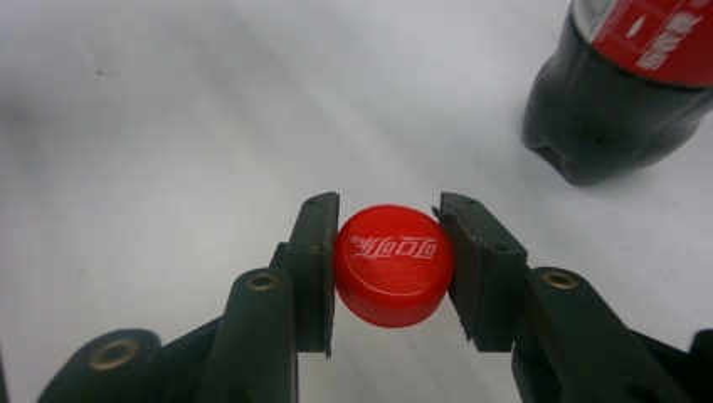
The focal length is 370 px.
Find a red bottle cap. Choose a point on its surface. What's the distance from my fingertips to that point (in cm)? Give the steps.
Where the fingertips would meet: pixel (384, 222), depth ≈ 11.2 cm
Red bottle cap: pixel (392, 267), depth ≈ 8.3 cm
Forward = object depth − fingertip depth = 8.3 − 11.2 = -2.9 cm
Right of the fingertips ≈ -0.1 cm
Down from the fingertips ≈ 0.9 cm
Total distance = √(forward² + right² + down²) = √((-2.9)² + (-0.1)² + 0.9²) = 3.0 cm
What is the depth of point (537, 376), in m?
0.065
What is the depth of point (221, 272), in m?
0.159
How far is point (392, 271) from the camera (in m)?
0.082
